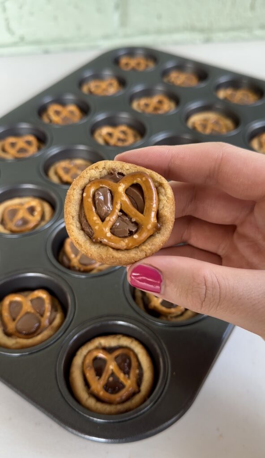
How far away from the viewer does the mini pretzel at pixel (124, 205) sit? 9.7 inches
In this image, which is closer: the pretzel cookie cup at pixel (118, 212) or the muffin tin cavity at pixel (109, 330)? The pretzel cookie cup
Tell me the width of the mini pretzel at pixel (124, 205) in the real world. 1.2 inches
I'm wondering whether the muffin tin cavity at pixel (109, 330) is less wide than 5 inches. Yep
